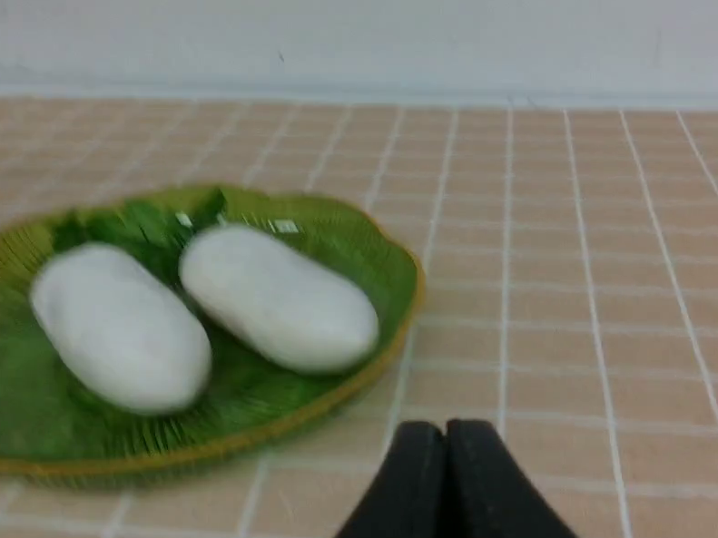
Relative to the camera, is the surface at 343,68 farther off than the surface at 663,143? -> Yes.
What's the z-distance of the surface at 618,252 from the camera? Tell me briefly. -> Depth: 15.2 inches.
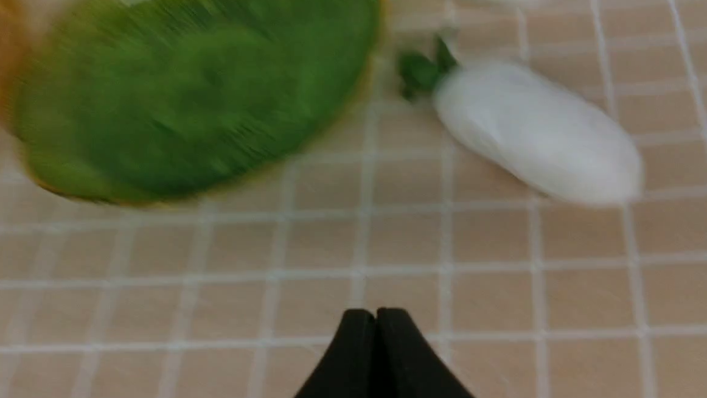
Relative to the camera, is the surface at 679,384 farther off than the surface at 101,371? -> No.
What's the z-distance of the surface at 429,217 from the camera? Tell me briefly. -> Depth: 12.4 inches.
